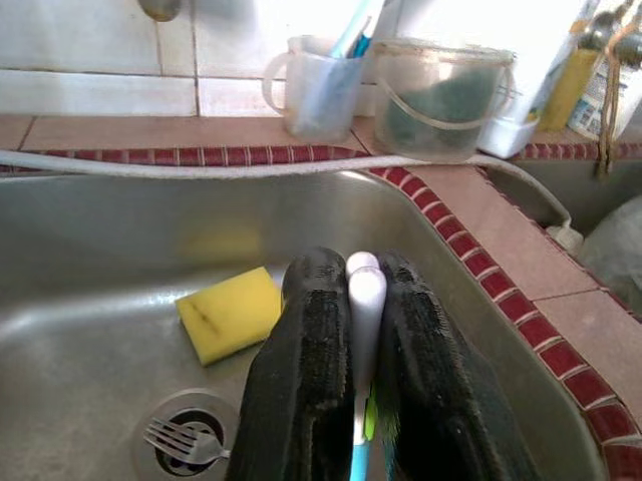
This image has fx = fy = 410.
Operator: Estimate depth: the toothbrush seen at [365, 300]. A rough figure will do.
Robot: about 8 centimetres
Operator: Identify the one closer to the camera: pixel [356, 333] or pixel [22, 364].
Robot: pixel [356, 333]
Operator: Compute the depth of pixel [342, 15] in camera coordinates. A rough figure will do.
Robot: about 37 centimetres
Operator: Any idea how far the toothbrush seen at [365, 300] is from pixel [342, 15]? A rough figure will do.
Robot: about 37 centimetres
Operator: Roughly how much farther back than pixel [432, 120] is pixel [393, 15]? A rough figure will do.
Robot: about 6 centimetres
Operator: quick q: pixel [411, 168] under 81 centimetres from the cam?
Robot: yes
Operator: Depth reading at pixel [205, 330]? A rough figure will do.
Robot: about 36 centimetres
